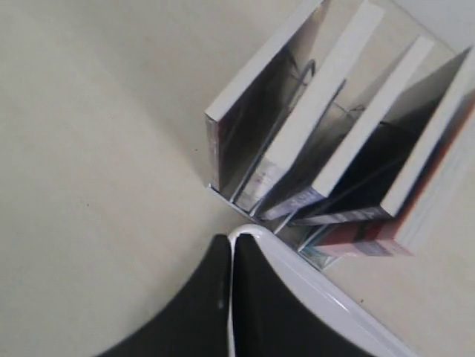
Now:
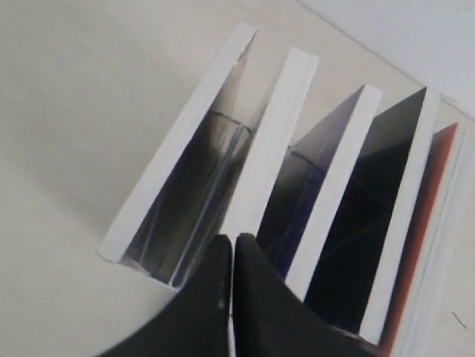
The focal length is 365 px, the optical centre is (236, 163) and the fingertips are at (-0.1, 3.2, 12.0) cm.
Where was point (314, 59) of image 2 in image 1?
[380, 10]
